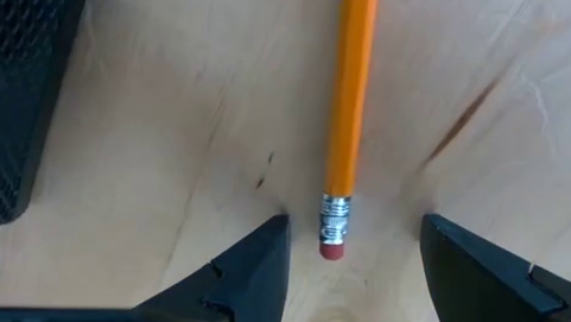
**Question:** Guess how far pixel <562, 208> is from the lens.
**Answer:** 10 centimetres

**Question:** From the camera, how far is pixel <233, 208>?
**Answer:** 11 centimetres

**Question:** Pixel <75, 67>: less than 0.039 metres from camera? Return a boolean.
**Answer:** false

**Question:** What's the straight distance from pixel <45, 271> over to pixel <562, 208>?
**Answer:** 15 centimetres

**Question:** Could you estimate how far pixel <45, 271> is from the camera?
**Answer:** 12 centimetres

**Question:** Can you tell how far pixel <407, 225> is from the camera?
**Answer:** 10 centimetres

